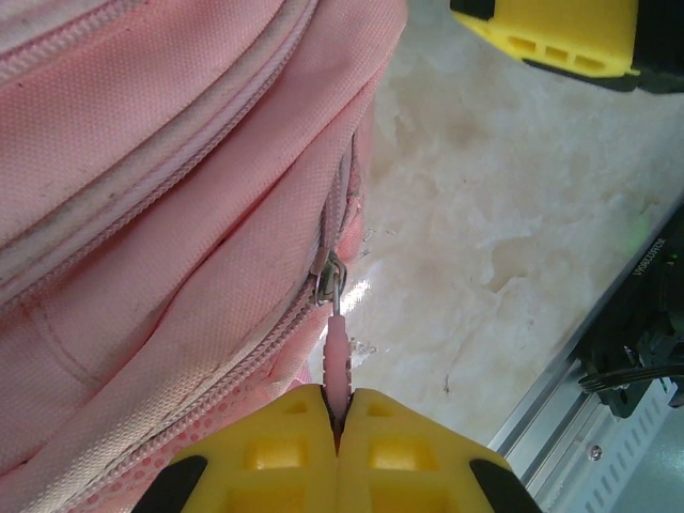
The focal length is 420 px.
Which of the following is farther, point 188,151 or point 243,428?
point 188,151

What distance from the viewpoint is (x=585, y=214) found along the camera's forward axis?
0.277 m

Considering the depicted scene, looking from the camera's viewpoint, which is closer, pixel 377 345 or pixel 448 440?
pixel 448 440

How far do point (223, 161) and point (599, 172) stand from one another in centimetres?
27.1

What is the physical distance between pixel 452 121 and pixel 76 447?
21.3 centimetres

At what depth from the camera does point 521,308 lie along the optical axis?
0.251 meters

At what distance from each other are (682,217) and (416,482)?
1.236 feet

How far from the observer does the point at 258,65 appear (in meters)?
0.112

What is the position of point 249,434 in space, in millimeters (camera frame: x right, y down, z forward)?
(-14, 28, 68)

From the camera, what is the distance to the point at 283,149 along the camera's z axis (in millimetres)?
113

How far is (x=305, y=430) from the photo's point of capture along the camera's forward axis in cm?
7.0

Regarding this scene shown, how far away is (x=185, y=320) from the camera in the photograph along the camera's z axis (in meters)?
0.107

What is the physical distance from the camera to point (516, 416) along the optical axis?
0.252m

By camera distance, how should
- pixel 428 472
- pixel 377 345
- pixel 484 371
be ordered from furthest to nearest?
pixel 484 371 → pixel 377 345 → pixel 428 472

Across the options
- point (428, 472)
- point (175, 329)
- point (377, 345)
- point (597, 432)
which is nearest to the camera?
point (428, 472)

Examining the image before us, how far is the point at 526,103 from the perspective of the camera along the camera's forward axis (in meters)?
0.250

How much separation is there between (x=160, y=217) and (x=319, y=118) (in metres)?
0.051

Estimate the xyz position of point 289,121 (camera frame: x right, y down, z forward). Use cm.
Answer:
(-1.2, -3.8, 11.4)

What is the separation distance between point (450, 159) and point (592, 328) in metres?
0.160

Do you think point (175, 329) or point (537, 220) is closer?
point (175, 329)

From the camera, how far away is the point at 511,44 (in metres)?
0.149

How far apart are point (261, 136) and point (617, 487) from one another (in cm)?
35.0

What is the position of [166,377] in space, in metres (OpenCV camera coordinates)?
(-0.042, 0.029, 0.105)
